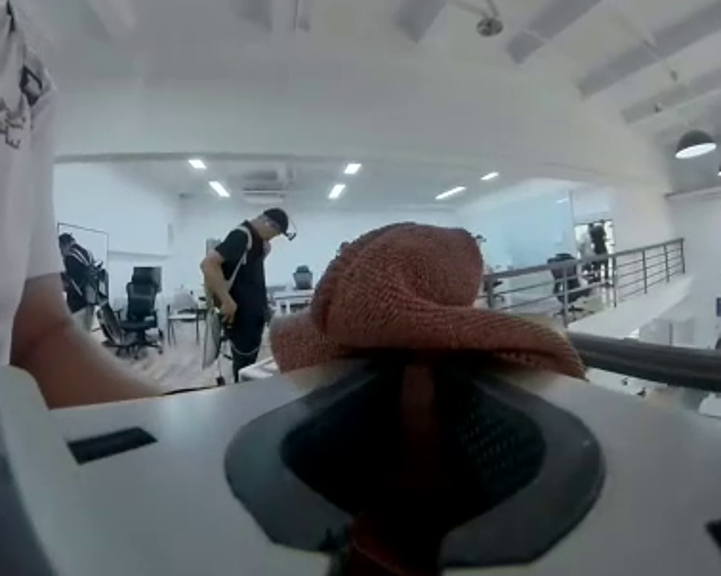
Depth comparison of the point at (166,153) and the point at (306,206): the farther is the point at (306,206).
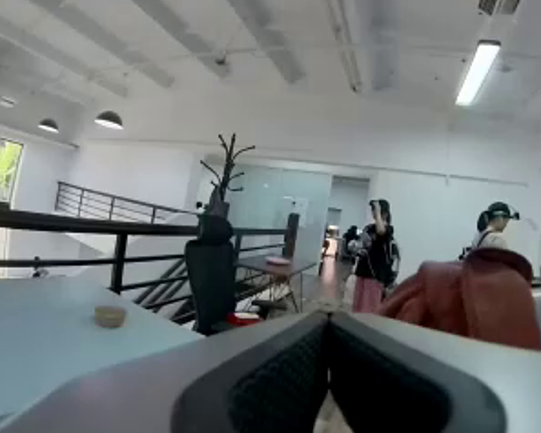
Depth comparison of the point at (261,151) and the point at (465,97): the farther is the point at (261,151).
